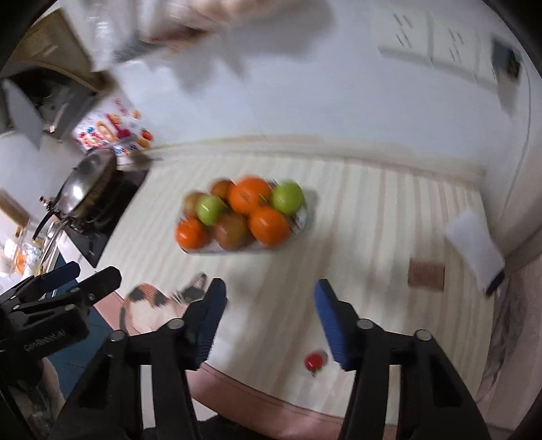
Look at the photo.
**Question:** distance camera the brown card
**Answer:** 27.3 cm

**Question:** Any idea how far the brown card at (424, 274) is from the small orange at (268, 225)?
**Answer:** 27.8 cm

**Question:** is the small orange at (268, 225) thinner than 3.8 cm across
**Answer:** No

